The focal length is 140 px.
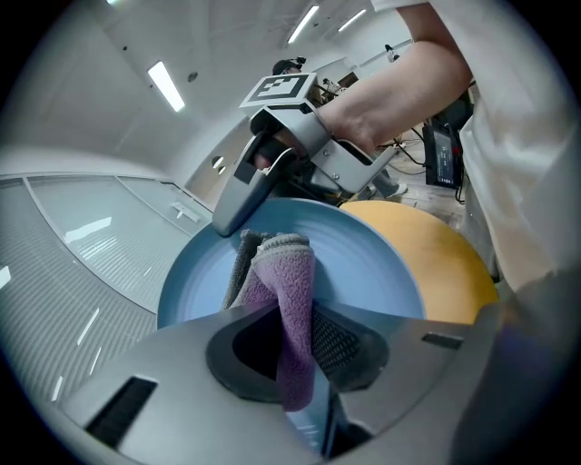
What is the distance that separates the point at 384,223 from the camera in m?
0.383

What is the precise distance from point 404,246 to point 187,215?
241.5 centimetres

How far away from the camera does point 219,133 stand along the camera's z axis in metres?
2.808

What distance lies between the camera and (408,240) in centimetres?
30.5

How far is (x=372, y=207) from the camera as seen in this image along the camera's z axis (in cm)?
44.9

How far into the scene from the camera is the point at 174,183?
102.83 inches

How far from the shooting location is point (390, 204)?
15.94 inches

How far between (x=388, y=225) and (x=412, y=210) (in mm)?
92

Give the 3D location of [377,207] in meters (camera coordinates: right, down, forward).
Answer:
(0.295, -0.080, 0.437)

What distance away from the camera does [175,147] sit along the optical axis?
241.1cm

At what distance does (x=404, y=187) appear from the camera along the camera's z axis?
124.1 cm

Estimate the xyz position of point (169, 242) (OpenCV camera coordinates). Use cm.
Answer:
(-113.0, 10.8, 99.8)

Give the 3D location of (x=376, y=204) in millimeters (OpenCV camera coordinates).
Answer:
(298, -92, 446)

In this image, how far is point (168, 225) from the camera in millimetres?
1172
